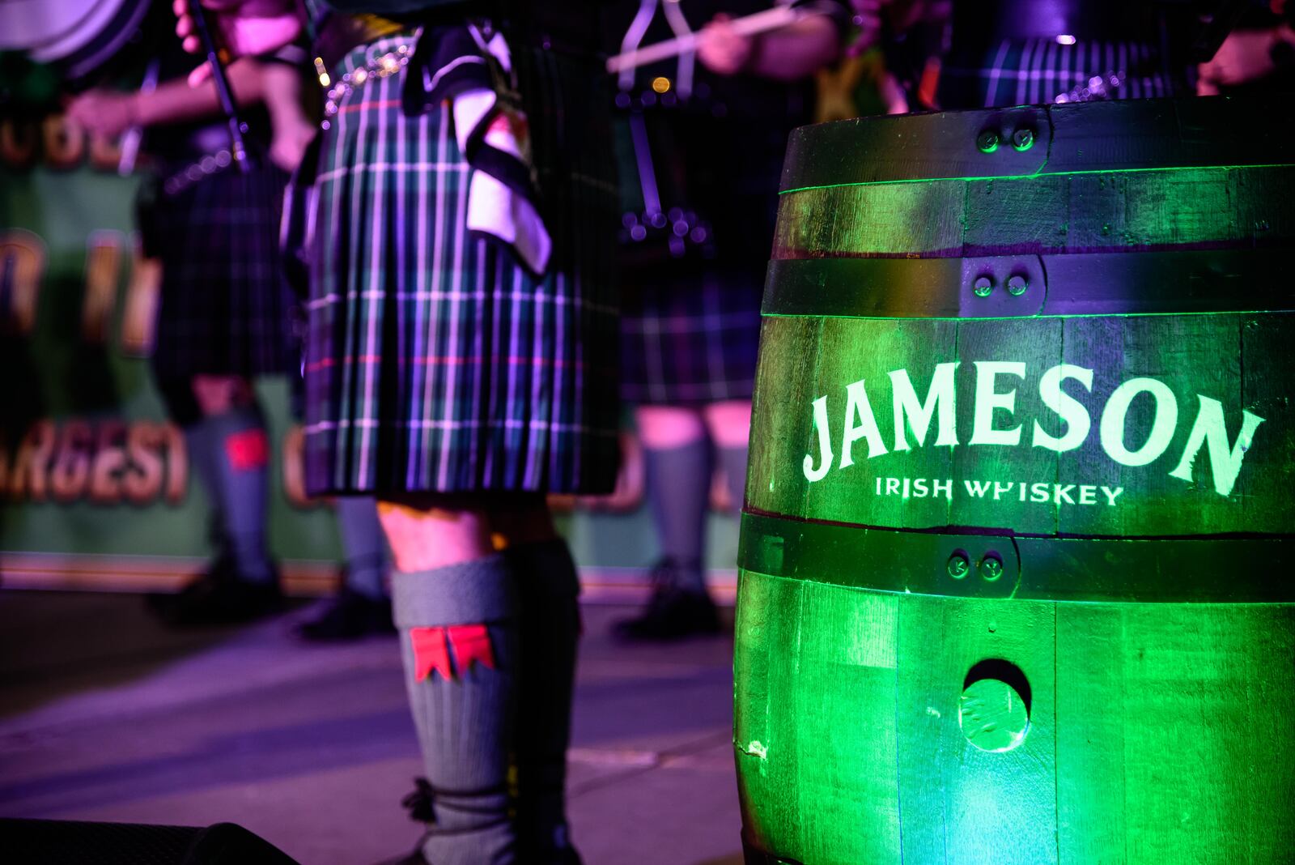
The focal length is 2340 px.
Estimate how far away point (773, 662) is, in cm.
256.8
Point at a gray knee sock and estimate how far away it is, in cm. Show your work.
Location: (244, 488)
Edge pixels: (235, 410), (252, 581)
Size in pixels = sqrt((252 - 235)^2 + (581 - 410)^2) = 172 px
Real size ≈ 34.7 cm
Depth = focal length * real size / size in pixels = 2340 * 34.7 / 172 = 472.1 cm
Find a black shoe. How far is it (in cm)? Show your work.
Location: (219, 600)
Edge pixels: (149, 607), (282, 594)
Size in pixels = sqrt((282 - 149)^2 + (607 - 594)^2) = 134 px
Real size ≈ 26.2 cm
Depth = focal length * real size / size in pixels = 2340 * 26.2 / 134 = 457.5 cm
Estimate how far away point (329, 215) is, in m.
2.901
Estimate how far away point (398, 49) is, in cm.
290.5
